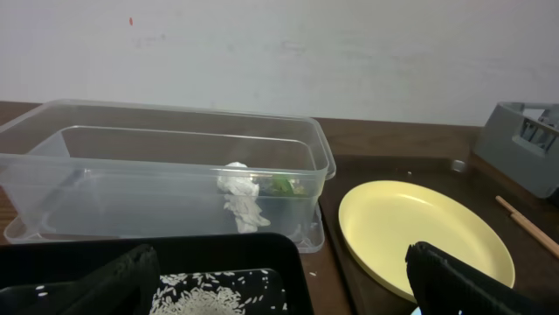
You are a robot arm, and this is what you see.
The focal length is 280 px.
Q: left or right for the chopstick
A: Easy: right.
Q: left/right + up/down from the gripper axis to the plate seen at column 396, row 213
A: Move the gripper 0.149 m right and 0.154 m down.
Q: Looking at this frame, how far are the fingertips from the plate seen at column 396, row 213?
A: Estimated at 0.311 m.
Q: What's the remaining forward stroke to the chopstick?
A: About 0.204 m.
